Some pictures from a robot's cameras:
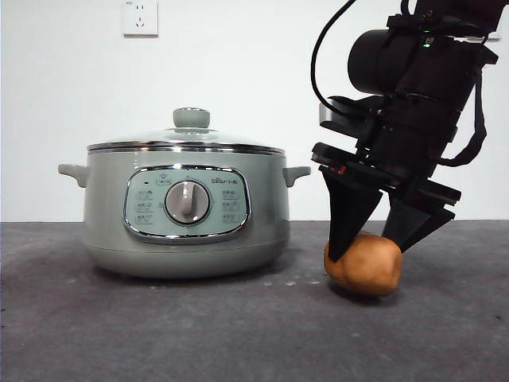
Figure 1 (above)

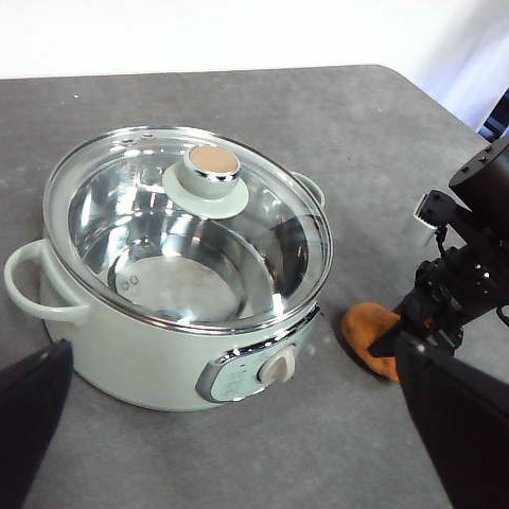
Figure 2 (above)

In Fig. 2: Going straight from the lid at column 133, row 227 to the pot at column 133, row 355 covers 17.3 centimeters.
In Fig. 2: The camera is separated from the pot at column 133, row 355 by 34.6 centimeters.
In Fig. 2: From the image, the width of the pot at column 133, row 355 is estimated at 22.8 centimeters.
